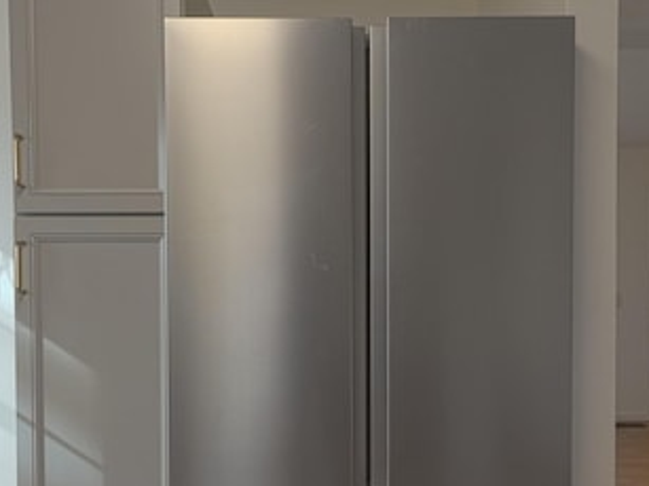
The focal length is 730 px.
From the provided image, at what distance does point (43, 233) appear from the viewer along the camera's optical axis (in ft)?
6.22

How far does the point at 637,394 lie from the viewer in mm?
5967

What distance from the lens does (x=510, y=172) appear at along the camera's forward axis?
155cm

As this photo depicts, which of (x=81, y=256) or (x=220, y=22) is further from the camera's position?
(x=81, y=256)

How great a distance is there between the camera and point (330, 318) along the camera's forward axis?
1537mm

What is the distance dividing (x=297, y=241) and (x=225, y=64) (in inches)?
15.7

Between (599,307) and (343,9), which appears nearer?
(599,307)

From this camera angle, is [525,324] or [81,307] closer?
[525,324]

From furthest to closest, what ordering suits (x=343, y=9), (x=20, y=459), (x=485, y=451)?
(x=343, y=9), (x=20, y=459), (x=485, y=451)

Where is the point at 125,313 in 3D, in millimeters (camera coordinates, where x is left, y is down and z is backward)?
(507, 187, -1883)

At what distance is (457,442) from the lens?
4.94ft

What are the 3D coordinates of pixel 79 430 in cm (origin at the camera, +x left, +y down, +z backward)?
(62, 48, -185)

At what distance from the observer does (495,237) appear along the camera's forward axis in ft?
5.06

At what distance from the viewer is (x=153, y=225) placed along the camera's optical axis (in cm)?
190

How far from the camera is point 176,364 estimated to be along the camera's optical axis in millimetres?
1539

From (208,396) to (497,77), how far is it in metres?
0.90

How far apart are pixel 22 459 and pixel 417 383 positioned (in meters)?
1.05

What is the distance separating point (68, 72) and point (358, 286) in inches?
37.6

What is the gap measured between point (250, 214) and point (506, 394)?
0.66 meters

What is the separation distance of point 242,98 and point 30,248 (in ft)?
2.39

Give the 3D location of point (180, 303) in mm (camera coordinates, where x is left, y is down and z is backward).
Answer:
(302, 131, -1550)

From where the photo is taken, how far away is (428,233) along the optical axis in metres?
1.55

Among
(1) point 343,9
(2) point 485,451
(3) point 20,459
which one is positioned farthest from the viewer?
(1) point 343,9
